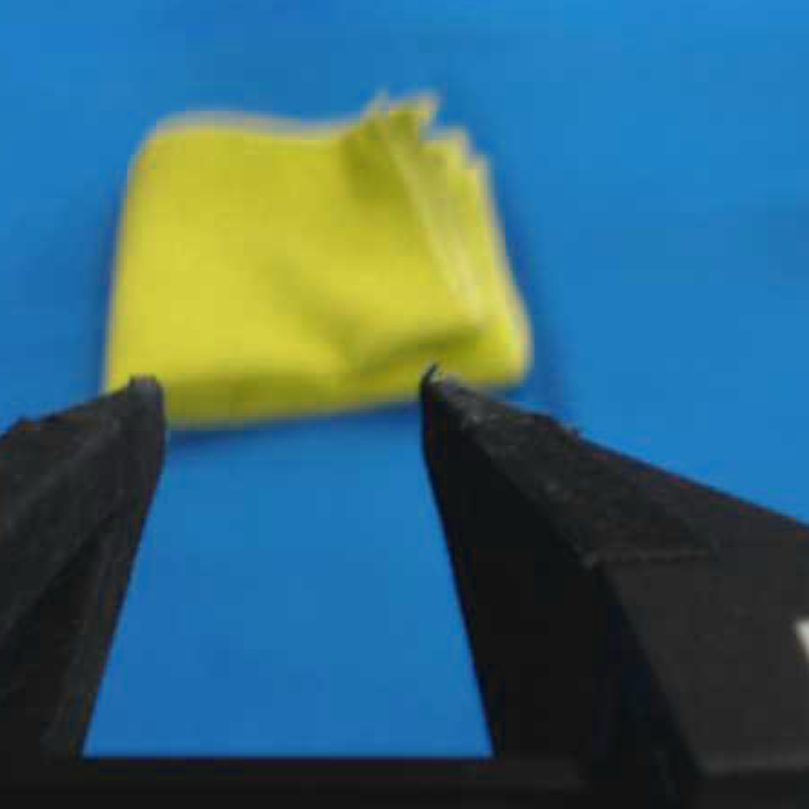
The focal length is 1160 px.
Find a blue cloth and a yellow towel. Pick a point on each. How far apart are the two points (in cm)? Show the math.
Blue cloth: at (666, 155), depth ≈ 47.9 cm
Yellow towel: at (302, 264), depth ≈ 44.8 cm
Difference across the image ≈ 15.9 cm
Depth difference = 47.9 − 44.8 = 3.1 cm
Distance = √(difference across the image² + depth difference²) = √(15.9² + 3.1²) = 16.2 cm
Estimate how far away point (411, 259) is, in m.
0.442
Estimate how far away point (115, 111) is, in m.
0.540
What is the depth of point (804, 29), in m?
0.519
